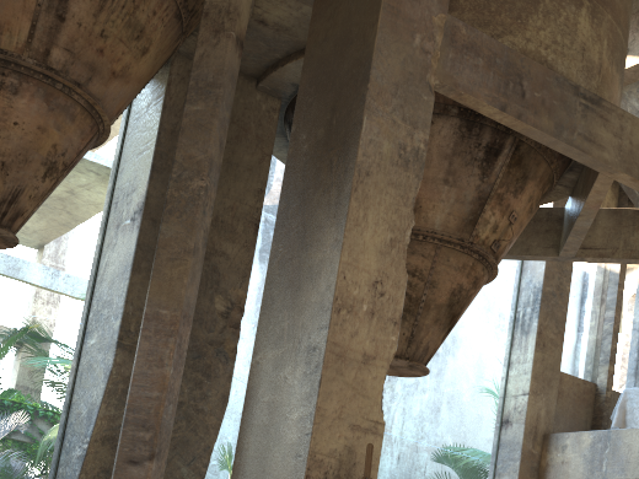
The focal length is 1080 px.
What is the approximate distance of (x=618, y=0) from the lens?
1202cm

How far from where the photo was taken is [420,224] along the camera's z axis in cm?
1137

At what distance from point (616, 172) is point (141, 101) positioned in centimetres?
507

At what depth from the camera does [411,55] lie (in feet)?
28.6

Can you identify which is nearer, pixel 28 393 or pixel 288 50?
pixel 288 50

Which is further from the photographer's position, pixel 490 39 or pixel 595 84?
pixel 595 84

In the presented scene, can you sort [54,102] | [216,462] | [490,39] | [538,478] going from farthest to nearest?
[216,462] > [538,478] > [490,39] > [54,102]

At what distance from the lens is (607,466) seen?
1465 cm

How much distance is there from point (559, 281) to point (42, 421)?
112ft

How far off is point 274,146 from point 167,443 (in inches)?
223

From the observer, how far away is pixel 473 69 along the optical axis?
10.3 metres

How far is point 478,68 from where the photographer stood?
34.0ft

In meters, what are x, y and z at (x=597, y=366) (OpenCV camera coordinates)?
(4.34, 1.99, 16.92)

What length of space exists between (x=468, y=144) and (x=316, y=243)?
11.4 ft

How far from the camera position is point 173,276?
8868 millimetres

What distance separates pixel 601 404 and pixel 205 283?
311 inches

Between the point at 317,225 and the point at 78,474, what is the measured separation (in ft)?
13.0

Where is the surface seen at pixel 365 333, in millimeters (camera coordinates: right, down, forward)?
(340, 692, 7971)

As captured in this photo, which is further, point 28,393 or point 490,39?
point 28,393

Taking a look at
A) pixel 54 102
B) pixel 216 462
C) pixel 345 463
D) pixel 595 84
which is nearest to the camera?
pixel 345 463

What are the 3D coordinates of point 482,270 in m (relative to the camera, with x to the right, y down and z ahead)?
(1.75, 0.35, 11.82)

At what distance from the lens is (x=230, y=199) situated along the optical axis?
11712mm

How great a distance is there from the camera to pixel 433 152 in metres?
11.3
